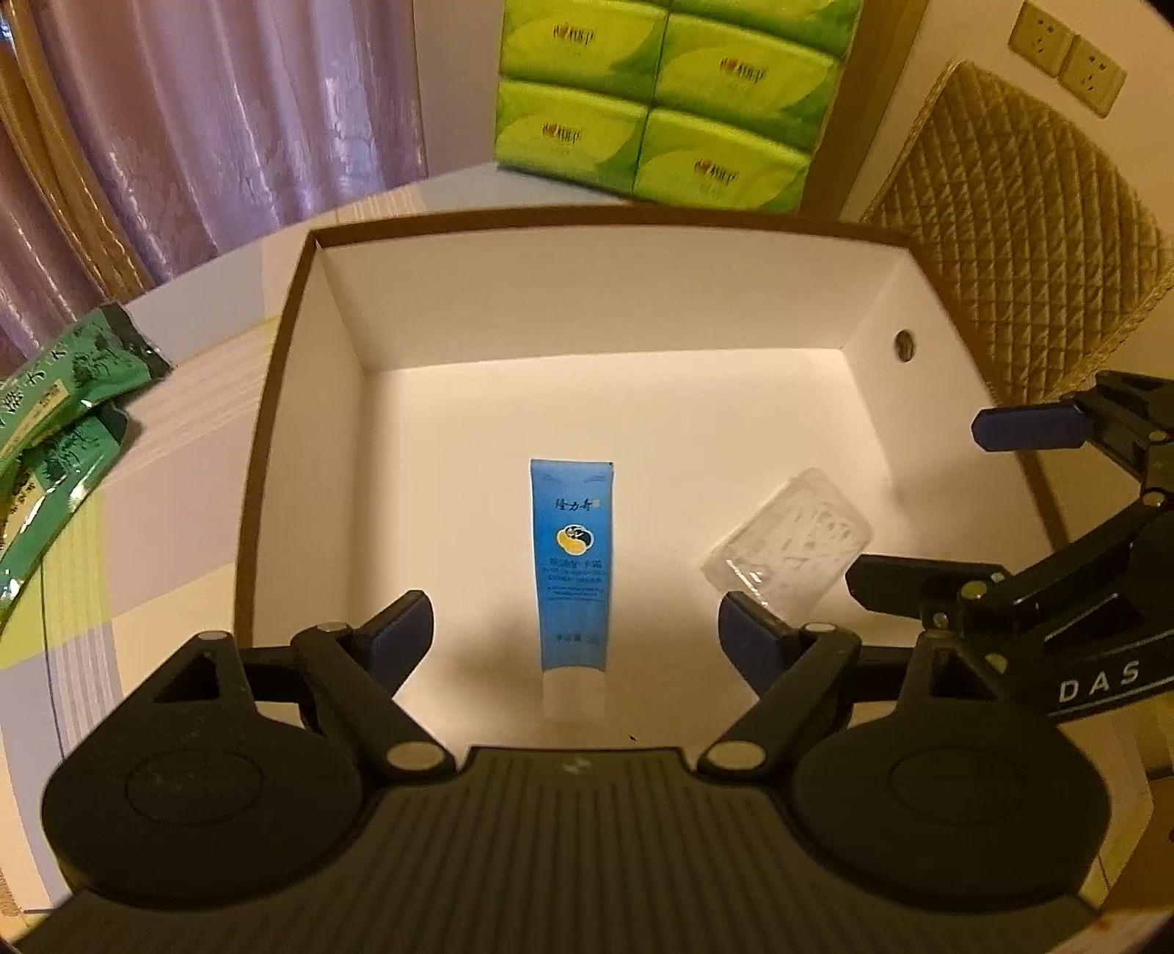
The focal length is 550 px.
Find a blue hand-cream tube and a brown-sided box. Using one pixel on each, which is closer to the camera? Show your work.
Blue hand-cream tube: pixel (571, 563), depth ≈ 26.2 cm
Brown-sided box: pixel (259, 470), depth ≈ 16.9 cm
Comparison: 16.9 < 26.2
Answer: brown-sided box
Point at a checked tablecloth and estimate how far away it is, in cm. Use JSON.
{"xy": [147, 529], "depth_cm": 25.8}
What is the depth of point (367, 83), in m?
0.911
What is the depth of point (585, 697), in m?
0.225
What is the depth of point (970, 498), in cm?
24.2
